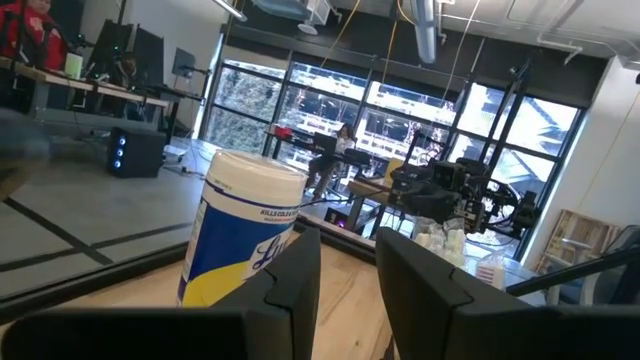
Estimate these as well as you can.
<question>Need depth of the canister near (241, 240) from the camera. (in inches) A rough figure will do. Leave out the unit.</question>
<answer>13</answer>
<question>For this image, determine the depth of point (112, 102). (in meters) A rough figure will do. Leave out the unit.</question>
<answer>3.49</answer>
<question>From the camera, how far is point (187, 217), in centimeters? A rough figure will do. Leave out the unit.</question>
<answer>281</answer>
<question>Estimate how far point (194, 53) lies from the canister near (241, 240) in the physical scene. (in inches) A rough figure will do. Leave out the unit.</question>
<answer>205</answer>
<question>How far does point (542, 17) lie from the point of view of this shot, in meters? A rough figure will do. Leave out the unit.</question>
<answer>3.54</answer>
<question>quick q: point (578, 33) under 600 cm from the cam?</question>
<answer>Yes.</answer>
